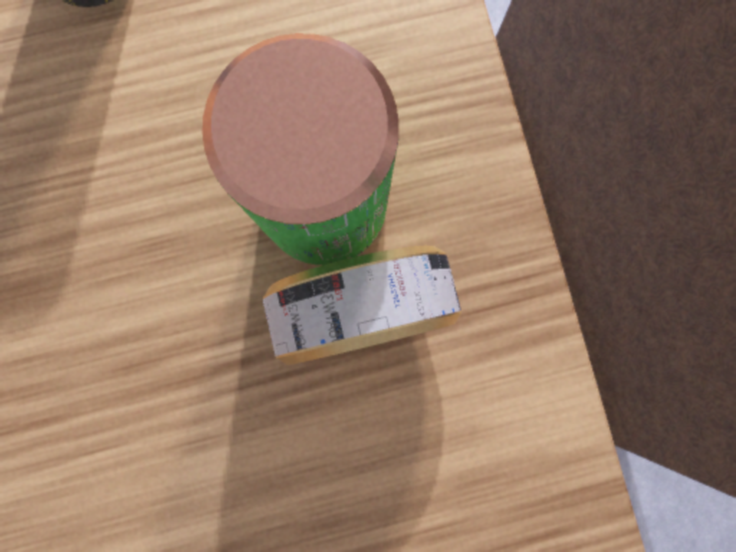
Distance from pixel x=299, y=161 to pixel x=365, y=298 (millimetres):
60mm
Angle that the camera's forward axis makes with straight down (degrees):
6 degrees
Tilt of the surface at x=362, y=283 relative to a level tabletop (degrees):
2 degrees
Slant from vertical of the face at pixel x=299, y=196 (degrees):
90 degrees
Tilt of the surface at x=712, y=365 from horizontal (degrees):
90 degrees
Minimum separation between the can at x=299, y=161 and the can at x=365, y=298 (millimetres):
9mm
